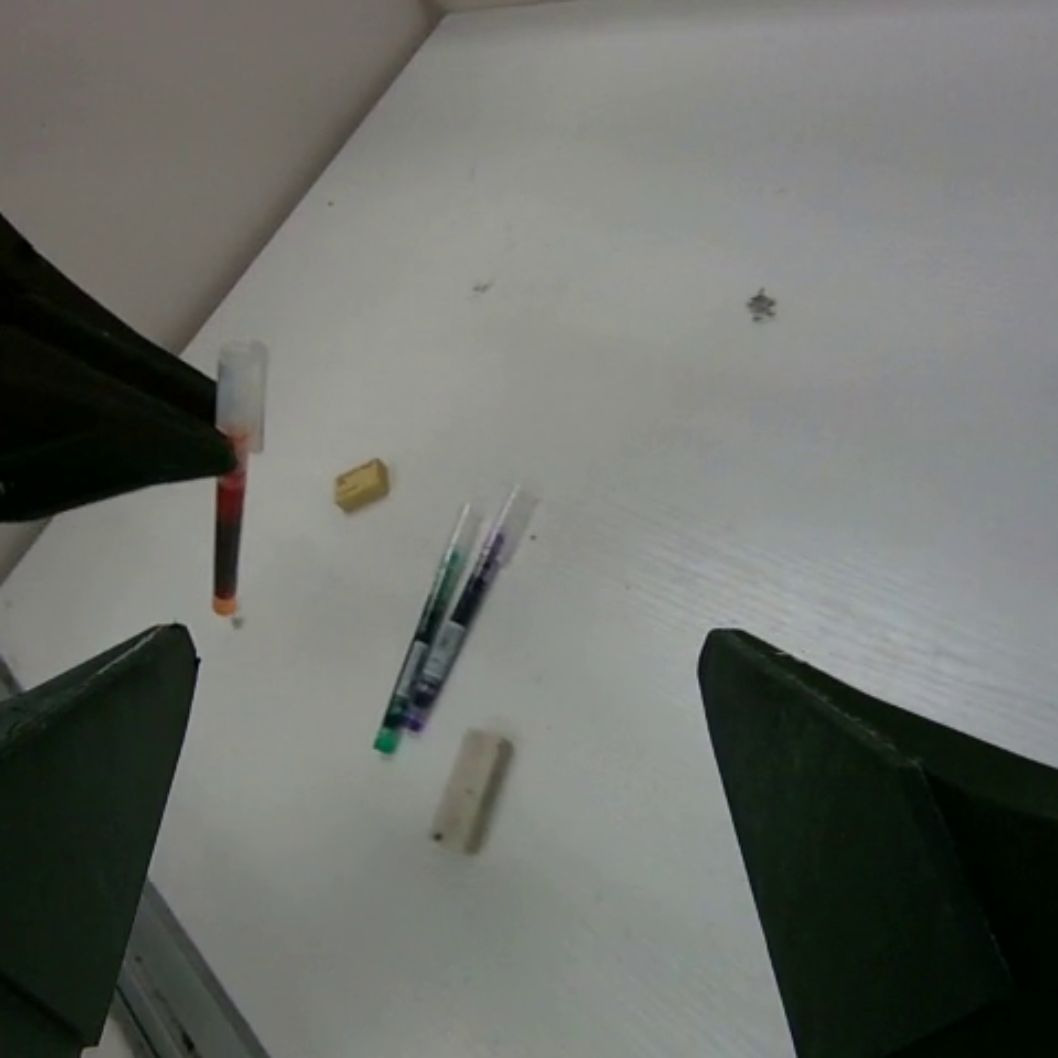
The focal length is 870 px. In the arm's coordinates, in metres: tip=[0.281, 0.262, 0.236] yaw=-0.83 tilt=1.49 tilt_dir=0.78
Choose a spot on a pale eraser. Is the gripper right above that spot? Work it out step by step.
Pale eraser: pixel (466, 805)
Going straight down, the gripper lands at: (771, 908)
Offset right in the picture ≈ -0.120 m
Offset up in the picture ≈ 0.054 m
Picture right, in the arm's axes = (cos(yaw), sin(yaw)) = (cos(-0.83), sin(-0.83)) = (0.675, -0.738)
Picture up, in the arm's axes = (-sin(yaw), cos(yaw)) = (0.738, 0.675)
Move = offset right × picture right + offset up × picture up = -0.120 × (0.675, -0.738) + 0.054 × (0.738, 0.675) = (-0.041, 0.125) m
Goal = tip + move = (0.281, 0.262) + (-0.041, 0.125) = (0.240, 0.387) m
Length of the move = √((-0.041)² + 0.125²) = 0.132 m
Lined up (within 0.02 m)? 0.132 ≥ 0.02, so no
